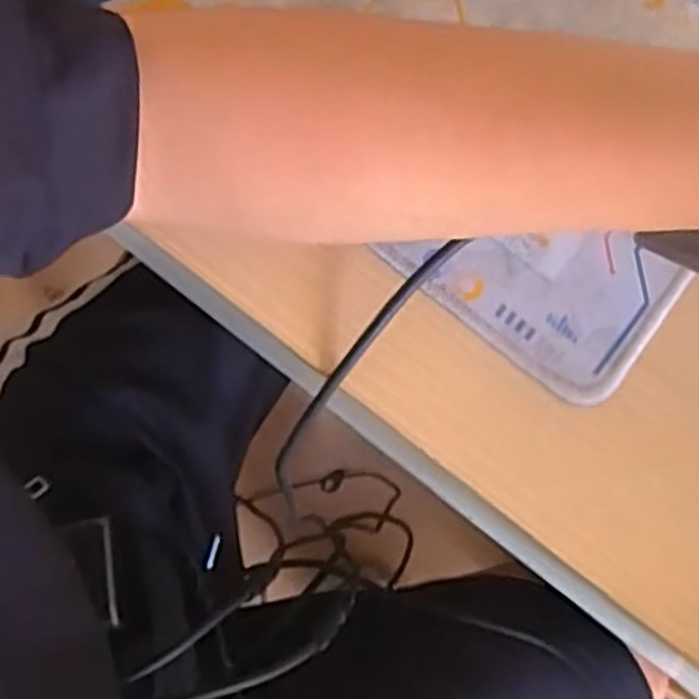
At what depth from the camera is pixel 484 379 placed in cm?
32.8

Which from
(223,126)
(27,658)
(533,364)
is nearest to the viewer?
(223,126)

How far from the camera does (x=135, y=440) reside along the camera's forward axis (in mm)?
518

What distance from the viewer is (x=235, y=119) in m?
0.249

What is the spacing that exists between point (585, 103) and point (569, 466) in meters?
0.149

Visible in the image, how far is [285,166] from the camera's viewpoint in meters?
0.258

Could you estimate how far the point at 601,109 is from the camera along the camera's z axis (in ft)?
0.751

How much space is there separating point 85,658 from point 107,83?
0.200 metres

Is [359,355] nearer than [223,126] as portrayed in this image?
No

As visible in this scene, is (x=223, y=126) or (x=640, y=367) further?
(x=640, y=367)

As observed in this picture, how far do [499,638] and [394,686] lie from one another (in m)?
0.064

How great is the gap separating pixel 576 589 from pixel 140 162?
1.112ft

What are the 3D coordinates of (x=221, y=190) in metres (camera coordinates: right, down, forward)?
(-0.043, -0.054, 0.270)

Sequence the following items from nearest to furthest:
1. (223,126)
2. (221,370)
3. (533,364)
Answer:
(223,126) → (533,364) → (221,370)

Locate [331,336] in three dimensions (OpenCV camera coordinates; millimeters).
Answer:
(-8, -8, 329)

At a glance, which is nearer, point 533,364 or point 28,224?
point 28,224

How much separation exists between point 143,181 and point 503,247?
0.146m

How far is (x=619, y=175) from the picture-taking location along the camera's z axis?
0.786 feet

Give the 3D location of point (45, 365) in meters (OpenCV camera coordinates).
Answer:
(-0.192, 0.007, 0.523)

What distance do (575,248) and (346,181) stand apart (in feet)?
0.399

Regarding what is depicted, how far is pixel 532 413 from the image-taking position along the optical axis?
0.328 meters

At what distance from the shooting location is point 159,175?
0.881 feet

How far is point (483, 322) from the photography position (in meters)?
0.331
